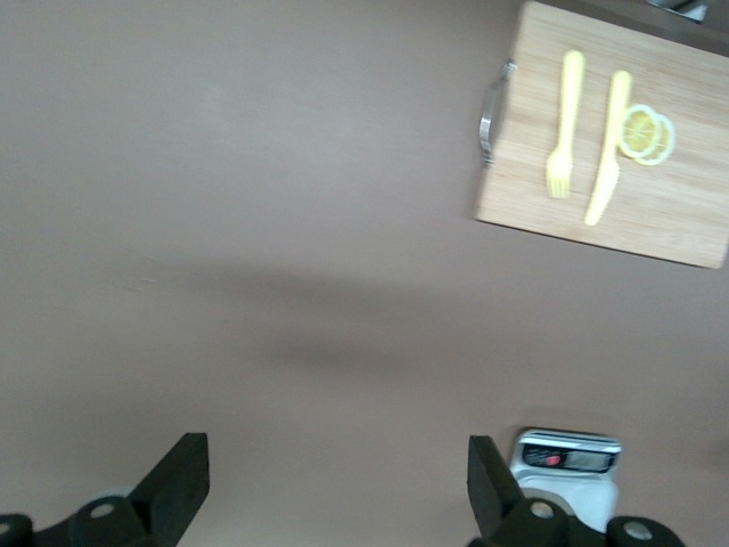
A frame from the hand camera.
the spot at pixel (120, 263) observed depth:
18.8 inches
the spot at pixel (240, 472) range from camera:
21.2 inches
further back: the spot at pixel (38, 164) or the spot at pixel (498, 354):
the spot at pixel (498, 354)
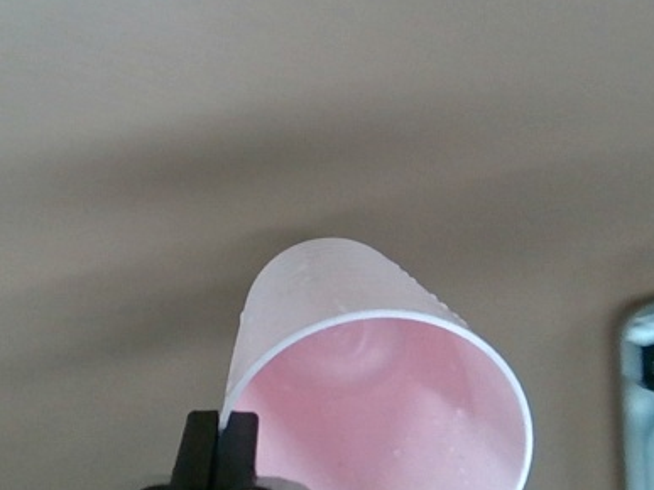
the spot at pixel (122, 108) observed depth:
10.7 inches
the spot at pixel (161, 76) range from camera:
10.7 inches
further back: the spot at pixel (179, 458) or the spot at pixel (538, 475):
the spot at pixel (538, 475)
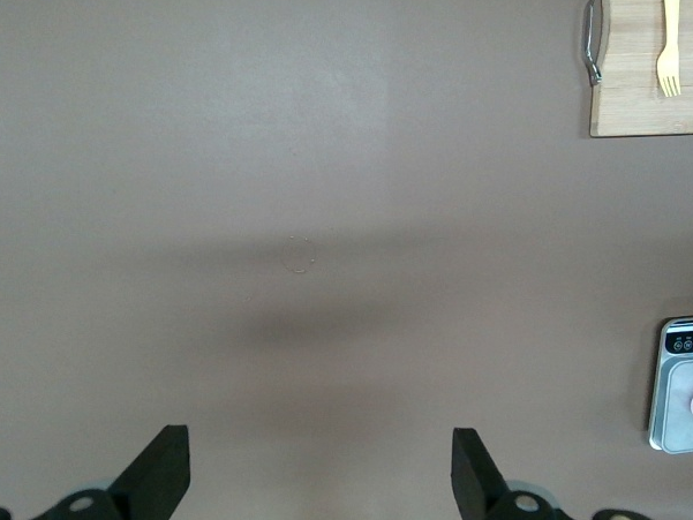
the spot at pixel (422, 431) observed depth:
24.3 inches
the spot at pixel (567, 37) range from camera:
20.4 inches
further back: the spot at pixel (416, 489) or the spot at pixel (36, 293):
the spot at pixel (416, 489)
